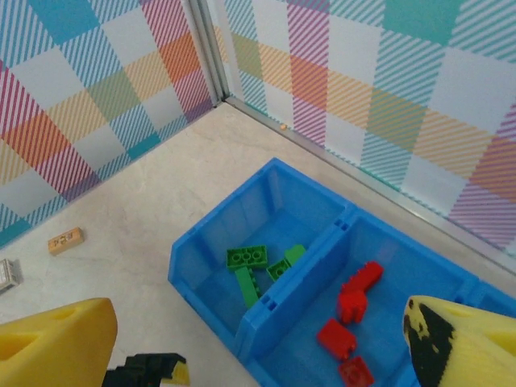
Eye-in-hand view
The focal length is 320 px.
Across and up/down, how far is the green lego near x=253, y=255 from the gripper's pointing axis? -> The in-plane displacement from the gripper axis to the green lego near x=253, y=255 amounts to 0.2 inches left and 9.1 inches down.
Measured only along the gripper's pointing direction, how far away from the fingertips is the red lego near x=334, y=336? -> 8.2 inches from the fingertips.
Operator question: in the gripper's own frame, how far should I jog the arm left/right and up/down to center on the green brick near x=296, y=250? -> It's 2.4 inches right and 8.4 inches down in the gripper's frame.
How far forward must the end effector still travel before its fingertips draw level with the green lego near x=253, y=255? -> About 13.2 inches.
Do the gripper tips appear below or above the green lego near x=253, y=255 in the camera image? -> In the camera image, the gripper tips are below the green lego near x=253, y=255.
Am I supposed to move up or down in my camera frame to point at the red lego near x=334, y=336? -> Should be down.
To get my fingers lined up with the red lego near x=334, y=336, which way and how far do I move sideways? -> 3.8 inches right.
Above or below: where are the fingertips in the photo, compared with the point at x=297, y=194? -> In the photo, the fingertips are below the point at x=297, y=194.
